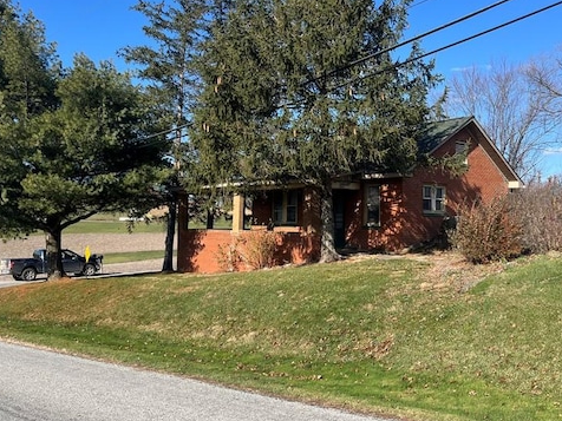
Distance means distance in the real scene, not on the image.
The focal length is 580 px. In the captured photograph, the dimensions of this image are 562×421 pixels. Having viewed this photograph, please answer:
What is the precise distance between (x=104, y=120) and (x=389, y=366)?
1519cm

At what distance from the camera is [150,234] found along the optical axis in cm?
7501

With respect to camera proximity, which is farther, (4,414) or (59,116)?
(59,116)

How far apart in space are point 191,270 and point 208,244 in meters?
1.72

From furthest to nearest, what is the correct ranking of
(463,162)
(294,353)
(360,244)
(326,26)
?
(360,244), (463,162), (326,26), (294,353)

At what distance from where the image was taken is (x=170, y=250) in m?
28.4

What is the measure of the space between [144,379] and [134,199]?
14799 mm

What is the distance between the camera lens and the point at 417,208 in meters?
21.8

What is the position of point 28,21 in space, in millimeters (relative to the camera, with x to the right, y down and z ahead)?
(-9944, -7473, 23563)

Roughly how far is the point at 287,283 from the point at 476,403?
8.38m

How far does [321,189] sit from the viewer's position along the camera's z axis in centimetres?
1927

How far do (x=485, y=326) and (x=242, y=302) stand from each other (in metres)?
6.59

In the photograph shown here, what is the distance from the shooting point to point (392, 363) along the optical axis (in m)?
9.38

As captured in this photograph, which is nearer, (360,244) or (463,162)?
(463,162)

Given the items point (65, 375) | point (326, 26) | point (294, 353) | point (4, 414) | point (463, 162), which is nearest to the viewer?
point (4, 414)

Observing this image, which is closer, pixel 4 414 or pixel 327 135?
pixel 4 414

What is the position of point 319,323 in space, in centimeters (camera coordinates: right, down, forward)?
(78, 229, 1181)

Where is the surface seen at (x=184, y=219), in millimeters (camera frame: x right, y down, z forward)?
(-4497, 438, 27704)

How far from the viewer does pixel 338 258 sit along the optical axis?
19404 millimetres

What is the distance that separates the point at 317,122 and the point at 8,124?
1072 centimetres

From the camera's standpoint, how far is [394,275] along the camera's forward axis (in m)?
13.9

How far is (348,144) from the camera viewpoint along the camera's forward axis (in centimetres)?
1559

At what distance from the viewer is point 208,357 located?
36.7ft
